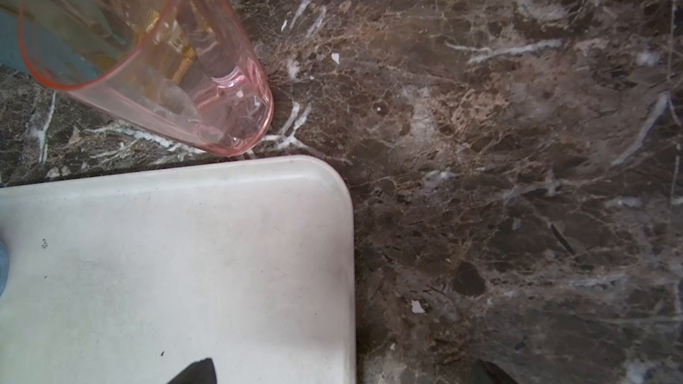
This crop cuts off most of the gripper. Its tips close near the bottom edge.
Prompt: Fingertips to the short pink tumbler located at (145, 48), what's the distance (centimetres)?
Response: 12.8

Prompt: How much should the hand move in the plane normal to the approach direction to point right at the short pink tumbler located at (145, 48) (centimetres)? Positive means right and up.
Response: -6.9, 9.8

